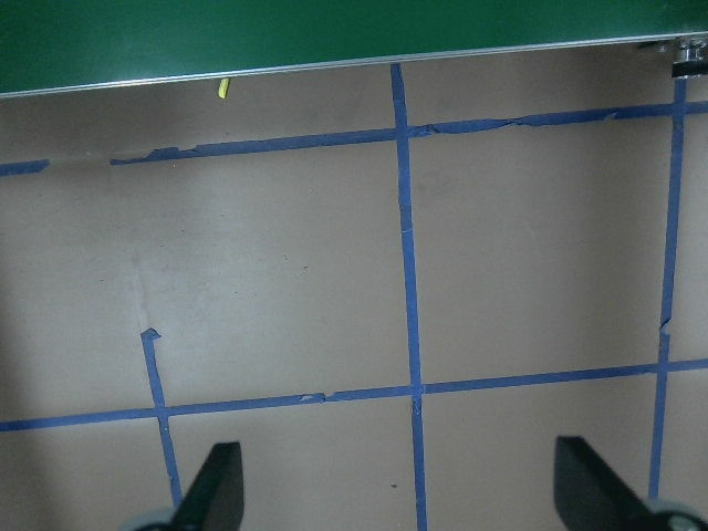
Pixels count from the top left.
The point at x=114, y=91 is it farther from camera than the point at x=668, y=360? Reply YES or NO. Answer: NO.
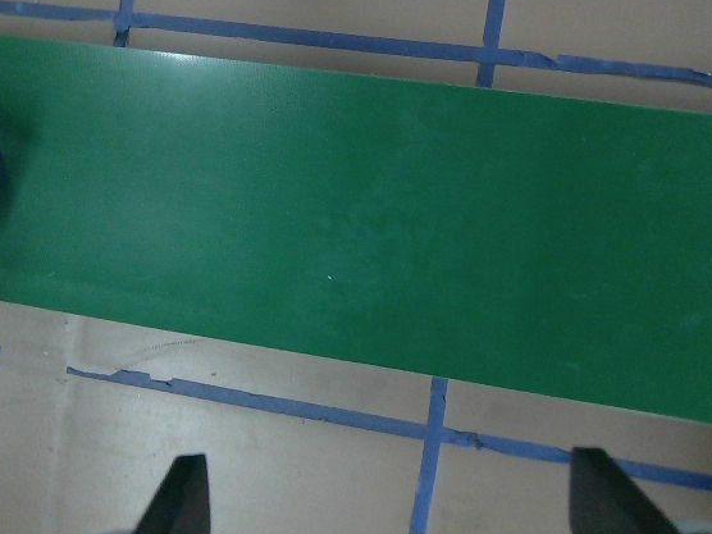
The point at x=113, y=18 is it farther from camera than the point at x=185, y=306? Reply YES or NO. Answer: YES.
